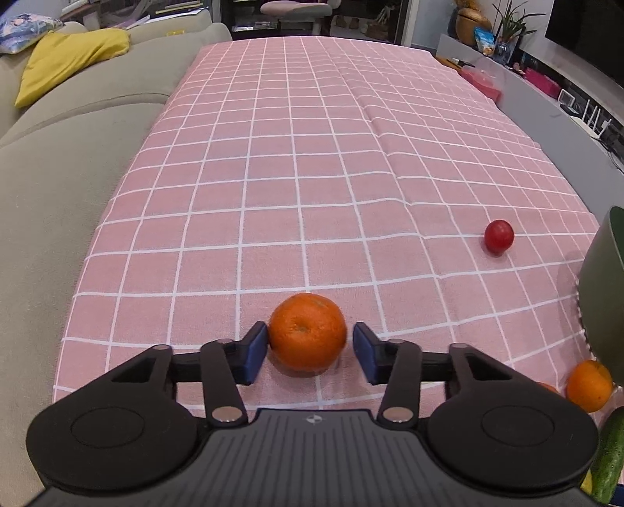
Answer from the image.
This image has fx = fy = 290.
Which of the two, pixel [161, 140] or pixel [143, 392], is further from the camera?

Pixel [161, 140].

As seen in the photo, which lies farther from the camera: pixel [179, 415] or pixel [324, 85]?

Pixel [324, 85].

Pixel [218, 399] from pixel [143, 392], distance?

2.1 cm.

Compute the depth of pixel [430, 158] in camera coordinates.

30.0 cm.

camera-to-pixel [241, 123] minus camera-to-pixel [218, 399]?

25.5 cm.

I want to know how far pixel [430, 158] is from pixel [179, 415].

33.1 cm.

